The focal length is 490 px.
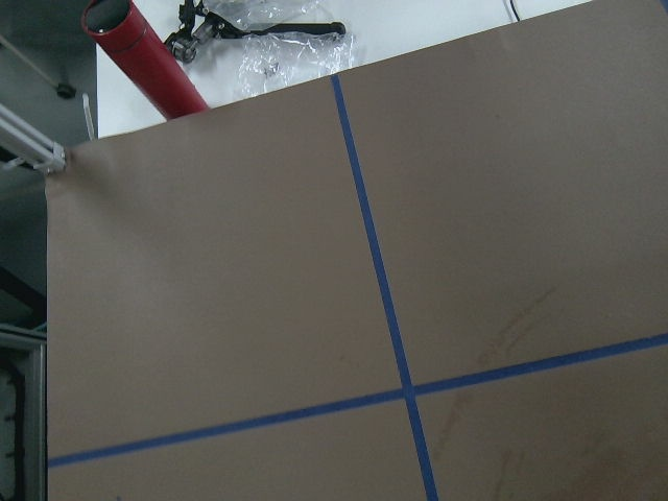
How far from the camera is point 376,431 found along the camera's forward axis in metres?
0.48

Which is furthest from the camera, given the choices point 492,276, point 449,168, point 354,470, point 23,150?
point 23,150

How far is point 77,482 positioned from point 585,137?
2.164 ft

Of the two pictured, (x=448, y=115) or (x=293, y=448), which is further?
(x=448, y=115)

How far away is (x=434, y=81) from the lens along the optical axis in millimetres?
583

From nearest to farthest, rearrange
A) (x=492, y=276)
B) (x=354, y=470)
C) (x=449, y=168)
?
(x=354, y=470) → (x=492, y=276) → (x=449, y=168)

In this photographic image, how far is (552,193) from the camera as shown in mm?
517

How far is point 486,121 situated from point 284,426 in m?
0.40

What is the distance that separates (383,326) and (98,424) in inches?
12.89

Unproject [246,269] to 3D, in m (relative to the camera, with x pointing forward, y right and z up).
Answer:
(0.552, -0.100, -0.019)

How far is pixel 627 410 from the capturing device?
1.453ft

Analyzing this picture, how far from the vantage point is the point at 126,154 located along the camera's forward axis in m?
0.63

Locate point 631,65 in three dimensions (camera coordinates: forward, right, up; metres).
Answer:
(0.545, 0.336, 0.212)

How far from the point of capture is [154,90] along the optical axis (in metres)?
0.60

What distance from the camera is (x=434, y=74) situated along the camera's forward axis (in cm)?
58.6

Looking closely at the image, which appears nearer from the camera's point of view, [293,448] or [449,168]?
[293,448]

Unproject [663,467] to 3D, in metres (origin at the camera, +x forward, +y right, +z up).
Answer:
(0.425, 0.290, -0.189)

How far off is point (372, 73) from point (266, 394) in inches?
15.72

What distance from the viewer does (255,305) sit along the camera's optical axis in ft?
1.76

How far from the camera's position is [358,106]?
59.1cm

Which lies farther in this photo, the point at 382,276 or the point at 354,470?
the point at 382,276

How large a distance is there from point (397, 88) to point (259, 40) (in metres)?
0.28

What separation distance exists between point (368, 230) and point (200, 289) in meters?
0.20
